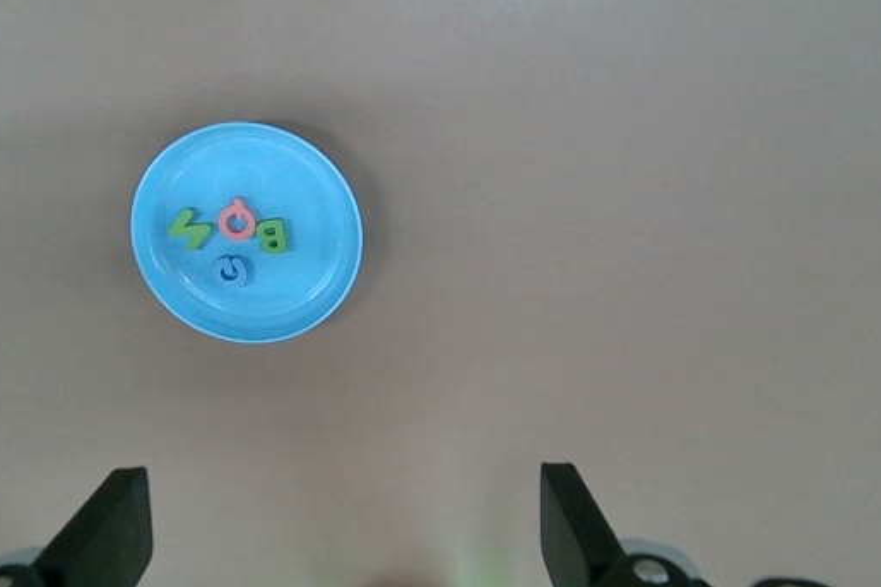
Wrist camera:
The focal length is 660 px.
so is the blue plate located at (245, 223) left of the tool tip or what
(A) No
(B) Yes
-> (B) Yes
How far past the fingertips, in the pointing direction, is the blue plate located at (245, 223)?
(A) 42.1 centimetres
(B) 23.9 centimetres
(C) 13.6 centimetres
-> (A) 42.1 centimetres
